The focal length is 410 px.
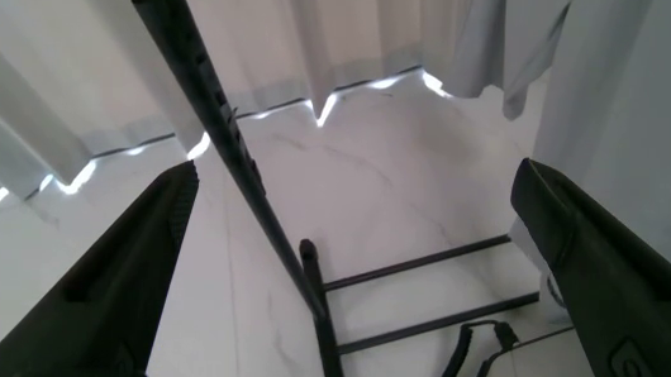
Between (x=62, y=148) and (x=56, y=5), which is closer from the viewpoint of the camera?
(x=56, y=5)

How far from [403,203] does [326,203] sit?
20.1 cm

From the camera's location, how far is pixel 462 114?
1203 mm

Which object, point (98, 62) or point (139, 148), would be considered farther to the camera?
point (139, 148)

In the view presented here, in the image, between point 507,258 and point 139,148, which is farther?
point 139,148

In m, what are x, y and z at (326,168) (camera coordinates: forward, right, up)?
(1.158, -0.026, 0.055)

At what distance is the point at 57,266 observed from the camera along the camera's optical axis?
3.608 ft

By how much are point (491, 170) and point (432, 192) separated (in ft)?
0.559

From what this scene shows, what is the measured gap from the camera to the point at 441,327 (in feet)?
2.798

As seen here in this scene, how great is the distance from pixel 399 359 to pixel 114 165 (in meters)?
1.036

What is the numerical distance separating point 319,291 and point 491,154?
0.585m

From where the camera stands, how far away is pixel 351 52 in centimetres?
123.5

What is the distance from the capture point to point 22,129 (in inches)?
43.49

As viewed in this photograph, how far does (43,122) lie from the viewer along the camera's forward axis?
114.7 cm

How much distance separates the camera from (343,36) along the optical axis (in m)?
1.188

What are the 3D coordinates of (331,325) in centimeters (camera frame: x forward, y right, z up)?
(87.0, -0.9, -29.0)

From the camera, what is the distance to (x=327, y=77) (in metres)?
1.263

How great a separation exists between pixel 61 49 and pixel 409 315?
3.539 feet

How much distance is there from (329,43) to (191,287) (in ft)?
2.538

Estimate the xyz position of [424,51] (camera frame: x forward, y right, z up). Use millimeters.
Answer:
(1257, 273, 419)

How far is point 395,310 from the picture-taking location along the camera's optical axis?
35.01 inches
